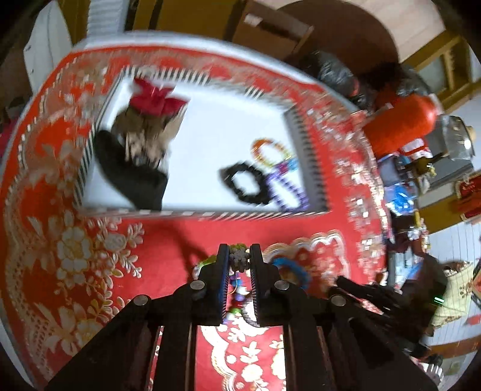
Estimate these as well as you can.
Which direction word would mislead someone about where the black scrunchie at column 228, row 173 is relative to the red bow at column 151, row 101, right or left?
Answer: Left
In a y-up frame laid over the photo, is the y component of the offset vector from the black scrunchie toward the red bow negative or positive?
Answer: Positive
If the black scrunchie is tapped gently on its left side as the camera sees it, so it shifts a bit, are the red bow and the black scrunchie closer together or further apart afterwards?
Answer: Further apart
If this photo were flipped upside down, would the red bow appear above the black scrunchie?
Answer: No
